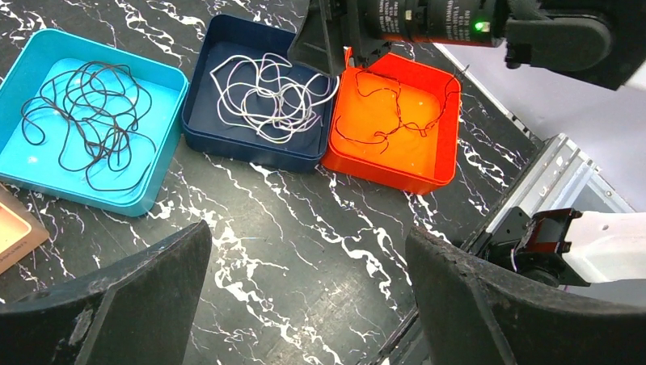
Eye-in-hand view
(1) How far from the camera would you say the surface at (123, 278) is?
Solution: Somewhere near 8.2 cm.
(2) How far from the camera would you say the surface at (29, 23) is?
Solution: Somewhere near 45.6 cm.
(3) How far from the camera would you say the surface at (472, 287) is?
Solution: Somewhere near 8.8 cm.
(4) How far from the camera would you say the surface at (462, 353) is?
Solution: Somewhere near 9.3 cm.
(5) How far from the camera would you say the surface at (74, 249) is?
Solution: Somewhere near 39.0 cm.
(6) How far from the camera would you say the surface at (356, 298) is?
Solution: Somewhere near 45.9 cm.
